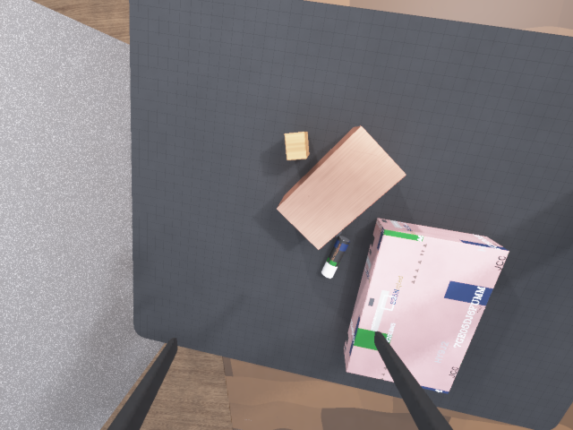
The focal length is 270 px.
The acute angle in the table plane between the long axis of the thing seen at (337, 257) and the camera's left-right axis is 69°.
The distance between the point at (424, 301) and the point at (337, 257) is 0.100 m.
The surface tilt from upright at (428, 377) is 90°.
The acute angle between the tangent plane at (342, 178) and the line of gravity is 90°.
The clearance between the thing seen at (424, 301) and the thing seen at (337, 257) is 0.024 m.
